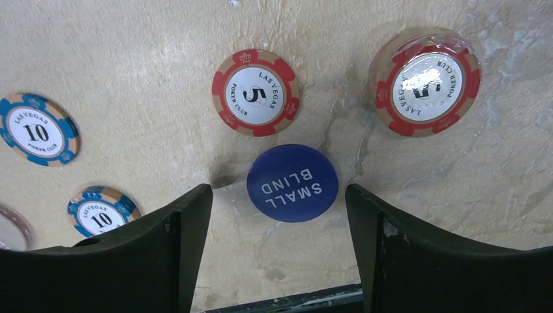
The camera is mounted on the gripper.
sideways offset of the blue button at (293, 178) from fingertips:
0.3in to the right
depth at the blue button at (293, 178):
5.8in
